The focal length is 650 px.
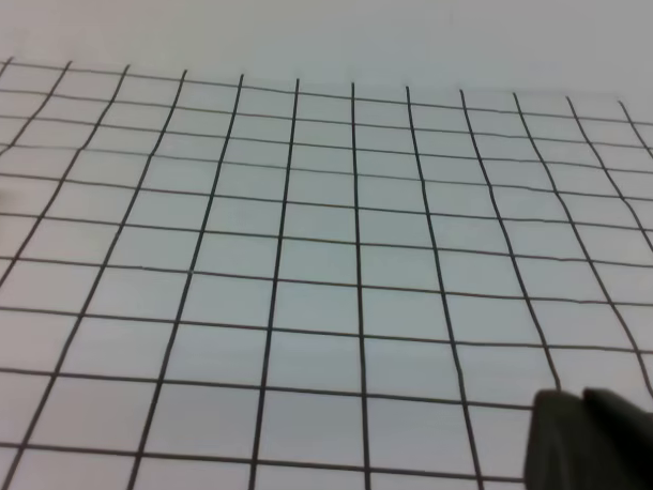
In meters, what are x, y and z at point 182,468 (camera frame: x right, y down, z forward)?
(-0.060, 0.093, 0.267)

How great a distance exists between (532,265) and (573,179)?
120 millimetres

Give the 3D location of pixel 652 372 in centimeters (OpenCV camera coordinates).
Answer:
(17.2, 6.8, 35.0)

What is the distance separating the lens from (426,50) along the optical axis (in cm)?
55.9

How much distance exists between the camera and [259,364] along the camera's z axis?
0.32 meters

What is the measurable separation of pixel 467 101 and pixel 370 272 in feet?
0.84

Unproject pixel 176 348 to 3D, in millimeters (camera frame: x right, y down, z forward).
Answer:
(-74, 51, 318)

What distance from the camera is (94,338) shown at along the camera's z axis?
315mm

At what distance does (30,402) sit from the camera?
0.28 m

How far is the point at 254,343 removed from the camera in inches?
12.87

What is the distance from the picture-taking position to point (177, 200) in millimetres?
415

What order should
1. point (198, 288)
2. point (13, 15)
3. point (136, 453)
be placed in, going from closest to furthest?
point (136, 453), point (198, 288), point (13, 15)

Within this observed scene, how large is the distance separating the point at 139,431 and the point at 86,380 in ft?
0.13

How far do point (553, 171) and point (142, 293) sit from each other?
321 mm

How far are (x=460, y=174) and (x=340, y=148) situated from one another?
91 millimetres

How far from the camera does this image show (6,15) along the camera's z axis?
52.2 centimetres

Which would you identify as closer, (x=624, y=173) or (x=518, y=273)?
(x=518, y=273)

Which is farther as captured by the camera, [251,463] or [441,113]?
[441,113]

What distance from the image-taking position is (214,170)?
1.472 ft

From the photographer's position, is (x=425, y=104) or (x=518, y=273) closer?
(x=518, y=273)

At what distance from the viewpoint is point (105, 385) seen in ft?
0.97

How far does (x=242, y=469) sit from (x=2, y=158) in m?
0.28

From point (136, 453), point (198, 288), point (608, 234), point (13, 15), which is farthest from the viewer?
point (13, 15)
